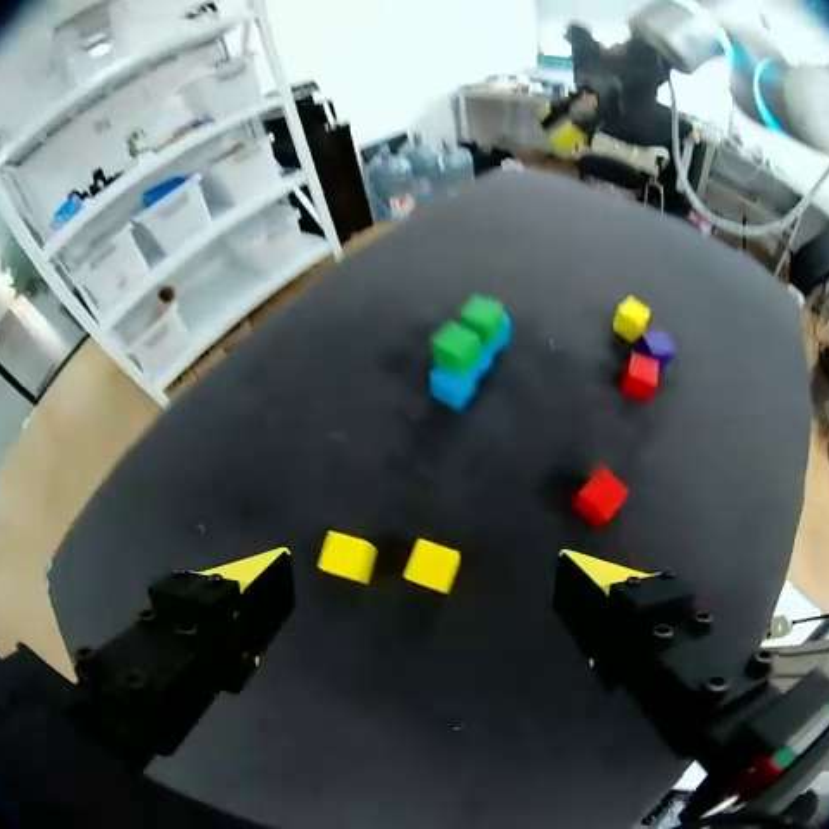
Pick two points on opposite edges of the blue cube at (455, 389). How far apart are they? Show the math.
Physical span: about 4.2 cm
Edge pixels: (430, 388), (476, 390)
Span in pixels = sqrt((476 - 430)^2 + (390 - 388)^2) = 46 px
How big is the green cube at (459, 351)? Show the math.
Physical span: about 4.2 cm
Edge pixels: (437, 330), (472, 364)
Span in pixels = sqrt((472 - 437)^2 + (364 - 330)^2) = 49 px
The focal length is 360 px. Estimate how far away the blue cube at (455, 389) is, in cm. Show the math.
Distance from the camera = focal length * physical span / span in pixels = 360 * 4.2 / 46 = 32.9 cm
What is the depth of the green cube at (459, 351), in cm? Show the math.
Distance from the camera = focal length * physical span / span in pixels = 360 * 4.2 / 49 = 30.9 cm
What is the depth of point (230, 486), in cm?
31.8
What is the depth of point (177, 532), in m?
0.29
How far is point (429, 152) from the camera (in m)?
1.56
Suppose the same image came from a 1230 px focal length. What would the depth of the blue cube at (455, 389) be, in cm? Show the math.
Distance from the camera = focal length * physical span / span in pixels = 1230 * 4.2 / 46 = 112.3 cm
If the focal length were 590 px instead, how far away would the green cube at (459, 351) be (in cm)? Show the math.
Distance from the camera = focal length * physical span / span in pixels = 590 * 4.2 / 49 = 50.6 cm
